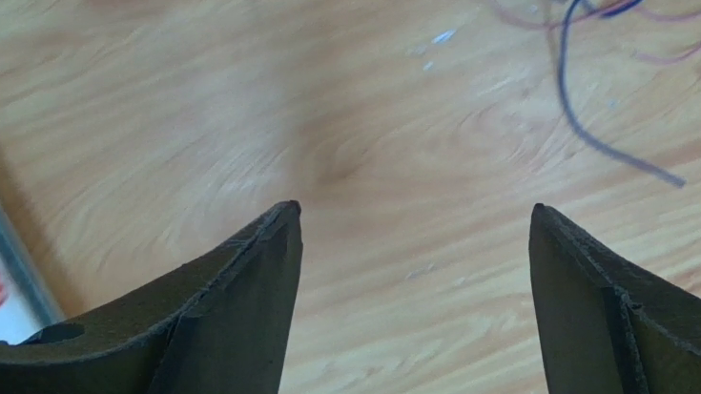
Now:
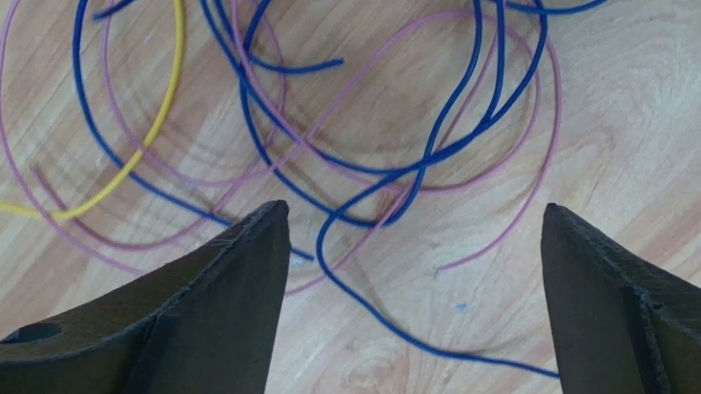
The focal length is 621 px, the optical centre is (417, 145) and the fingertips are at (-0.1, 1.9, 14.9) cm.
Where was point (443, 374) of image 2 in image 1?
[572, 149]
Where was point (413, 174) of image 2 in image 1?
out of view
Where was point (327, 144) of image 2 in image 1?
out of view
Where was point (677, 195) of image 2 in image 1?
out of view
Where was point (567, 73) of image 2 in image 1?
out of view
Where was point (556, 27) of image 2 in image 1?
out of view
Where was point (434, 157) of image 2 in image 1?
out of view
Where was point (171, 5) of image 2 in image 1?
out of view
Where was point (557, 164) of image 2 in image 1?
out of view
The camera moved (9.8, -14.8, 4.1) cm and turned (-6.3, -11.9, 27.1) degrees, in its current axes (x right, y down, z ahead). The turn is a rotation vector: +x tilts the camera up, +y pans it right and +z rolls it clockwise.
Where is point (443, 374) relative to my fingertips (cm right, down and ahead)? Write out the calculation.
Same point in image 1: (572, 149)
Lens distortion: small
With the camera's turn undone = (572, 149) rotated by (6.3, 11.9, -27.1) degrees = (683, -29)
Shift in y = -29 - 374 = -403 px
Pixels from centre = -29 - 145 = -174 px
Depth = (focal length × move down - pixels from centre × move ahead) / shift = (621 × (-14.8) - (-174) × 4.1) / (-403) = (-9190.8 - (-713.4)) / (-403) = -8477.4 / (-403) = 21.0 cm
Right of the camera = (x - centre x) × depth / focal length = (443 - 417) × 21.0 / 621 = 0.9 cm
Down from the camera = (y - centre y) × depth / focal length = (374 - 145) × 21.0 / 621 = 7.7 cm
Offset = (right, down, depth) - fingertips = (0.9, 7.7, 21.0) - (-0.1, 1.9, 14.9) = (1.0, 5.8, 6.1) cm
Would the fingertips close on that exact spot? no
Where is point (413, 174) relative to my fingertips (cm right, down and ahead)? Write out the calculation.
Same point in image 1: out of view, so can't triangulate
Depth by eye ≈ 19.0 cm
Right of the camera = (x - centre x) × depth / focal length = (413 - 417) × 19.0 / 621 = -0.1 cm
Down from the camera = (y - centre y) × depth / focal length = (174 - 145) × 19.0 / 621 = 0.9 cm
Offset = (right, down, depth) - fingertips = (-0.1, 0.9, 19.0) - (-0.1, 1.9, 14.9) = (0.0, -1.0, 4.1) cm
Would the fingertips close on that exact spot? no
